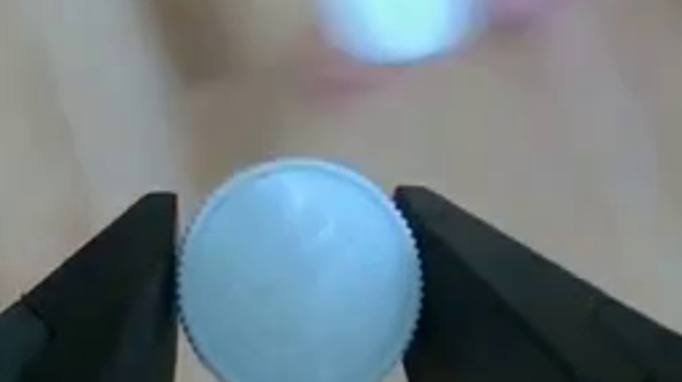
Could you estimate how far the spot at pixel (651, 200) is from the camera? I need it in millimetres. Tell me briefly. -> The z-distance from the camera to the spot at pixel (651, 200) is 243 mm.
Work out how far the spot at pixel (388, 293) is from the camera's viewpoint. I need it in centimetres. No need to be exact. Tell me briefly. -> The depth of the spot at pixel (388, 293) is 9 cm.
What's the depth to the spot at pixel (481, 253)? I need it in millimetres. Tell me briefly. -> Seen from the camera, the spot at pixel (481, 253) lies at a depth of 90 mm.
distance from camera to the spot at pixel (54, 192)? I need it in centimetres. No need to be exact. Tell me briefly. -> The spot at pixel (54, 192) sits 35 cm from the camera.
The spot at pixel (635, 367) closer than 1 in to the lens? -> no
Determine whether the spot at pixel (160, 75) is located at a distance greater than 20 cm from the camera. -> yes
